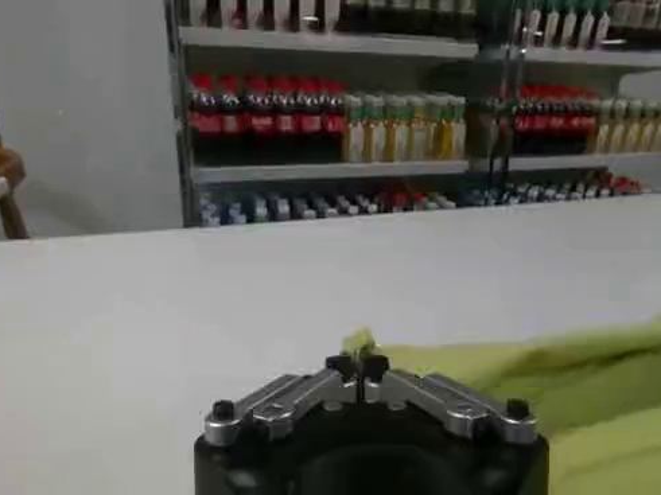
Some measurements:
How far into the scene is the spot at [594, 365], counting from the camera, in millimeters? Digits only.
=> 299
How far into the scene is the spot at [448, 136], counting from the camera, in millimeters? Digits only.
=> 1446
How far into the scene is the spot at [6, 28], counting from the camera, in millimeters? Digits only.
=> 1447
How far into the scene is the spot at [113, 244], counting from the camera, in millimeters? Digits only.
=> 501
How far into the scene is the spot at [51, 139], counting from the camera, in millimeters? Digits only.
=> 1583
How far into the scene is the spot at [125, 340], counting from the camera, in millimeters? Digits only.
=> 324
